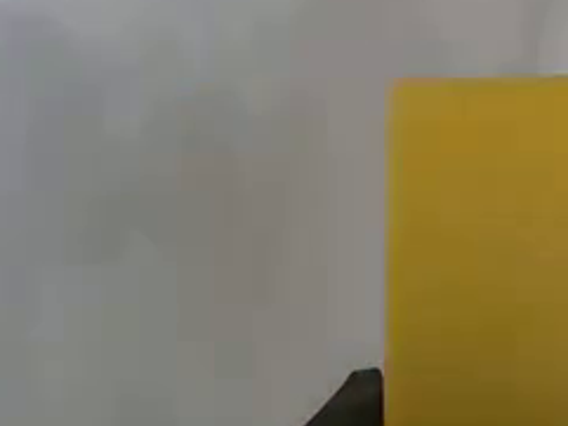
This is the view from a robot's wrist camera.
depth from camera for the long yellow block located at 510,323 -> 8.0 cm or so.
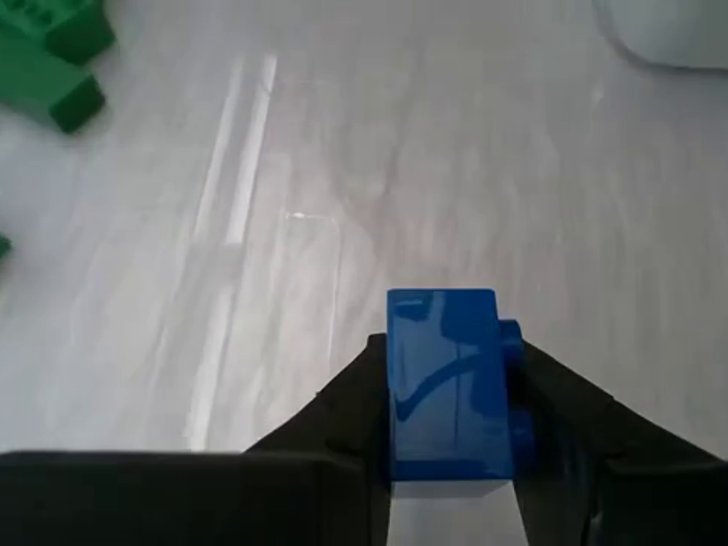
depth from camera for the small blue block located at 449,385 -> 8.2 cm or so.
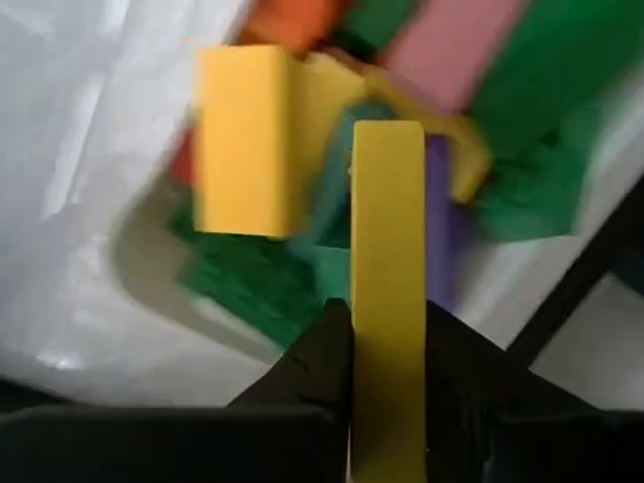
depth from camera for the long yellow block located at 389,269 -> 8.4 cm or so.
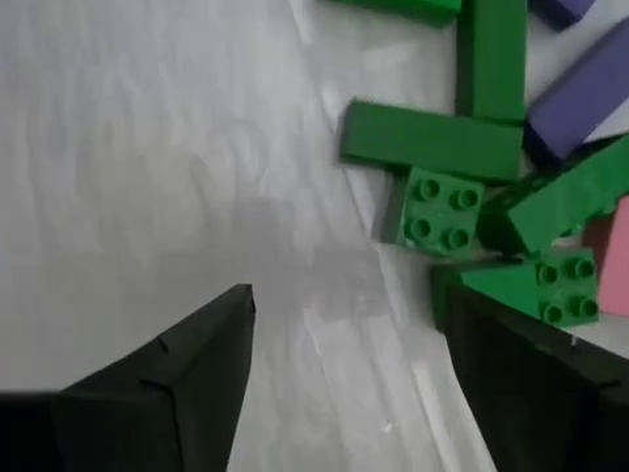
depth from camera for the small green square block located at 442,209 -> 17.0 cm or so.
